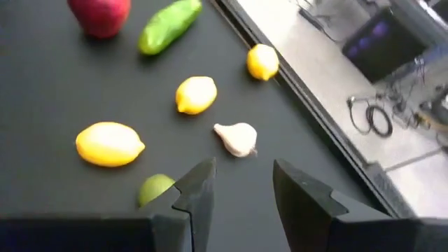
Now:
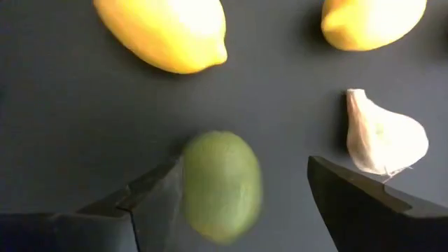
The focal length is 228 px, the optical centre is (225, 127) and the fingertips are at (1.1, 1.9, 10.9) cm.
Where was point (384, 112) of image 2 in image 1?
[231, 127]
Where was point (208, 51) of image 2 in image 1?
[136, 147]
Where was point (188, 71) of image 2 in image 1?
[131, 159]
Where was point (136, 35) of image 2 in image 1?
[102, 156]
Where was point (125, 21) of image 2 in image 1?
[95, 152]
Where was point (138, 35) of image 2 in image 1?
[103, 155]
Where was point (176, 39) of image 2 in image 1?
[120, 150]
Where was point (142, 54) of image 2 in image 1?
[108, 163]
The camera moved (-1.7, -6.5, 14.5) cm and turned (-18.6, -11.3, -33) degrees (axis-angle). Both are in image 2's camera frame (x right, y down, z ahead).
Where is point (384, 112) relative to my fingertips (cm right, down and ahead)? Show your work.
In image 1: (231, 127)
Lens distortion: small
Corrected for the turn = (231, 127) rotated by (18.6, 11.3, 33) degrees = (297, 70)
Disparity in x = 297 − 384 = -87 px
Pixels from centre = 297 − 225 = 72 px
Depth = (focal length × move right − pixels from centre × move ahead) / disparity = (228 × (-1.7) − 72 × 14.5) / (-87) = (-387.6 − 1044) / (-87) = -1431.6 / (-87) = 16.5 cm
Right of the camera ≈ 11.7 cm
Down from the camera ≈ -1.1 cm
From the fingertips = (right, down, depth) − fingertips = (11.7, -1.1, 16.5) − (1.1, 1.9, 10.9) = (10.6, -3.0, 5.6) cm
Would the fingertips close on that exact spot? no
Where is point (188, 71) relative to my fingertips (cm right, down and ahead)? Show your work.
In image 1: (131, 159)
Lens distortion: small
Corrected for the turn = (131, 159) rotated by (18.6, 11.3, 33) degrees = (194, 45)
Disparity in y = 45 − 71 = -26 px
Pixels from centre = 45 − 127 = -82 px
Depth = (focal length × move down − pixels from centre × move ahead) / disparity = (228 × (-6.5) − (-82) × 14.5) / (-26) = (-1482 − (-1189)) / (-26) = -293 / (-26) = 11.3 cm
Right of the camera = (x − centre x) × depth / focal length = (188 − 225) × 11.3 / 228 = -1.8 cm
Down from the camera = (y − centre y) × depth / focal length = (71 − 127) × 11.3 / 228 = -2.8 cm
From the fingertips = (right, down, depth) − fingertips = (-1.8, -2.8, 11.3) − (1.1, 1.9, 10.9) = (-2.9, -4.7, 0.4) cm
Would the fingertips close on that exact spot? no
